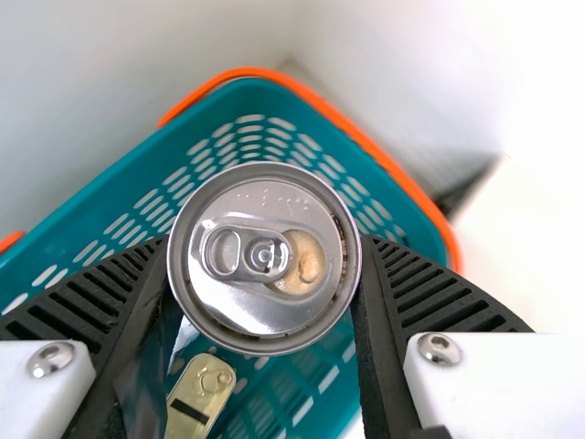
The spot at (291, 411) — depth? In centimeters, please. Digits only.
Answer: 31.4
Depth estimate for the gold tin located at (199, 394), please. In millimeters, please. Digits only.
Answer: 378
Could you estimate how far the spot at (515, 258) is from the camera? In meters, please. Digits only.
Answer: 0.375
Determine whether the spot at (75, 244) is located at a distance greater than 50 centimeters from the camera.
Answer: No
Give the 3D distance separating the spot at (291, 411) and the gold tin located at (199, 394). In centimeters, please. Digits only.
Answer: 11.8
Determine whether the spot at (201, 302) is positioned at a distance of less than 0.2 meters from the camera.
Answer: Yes
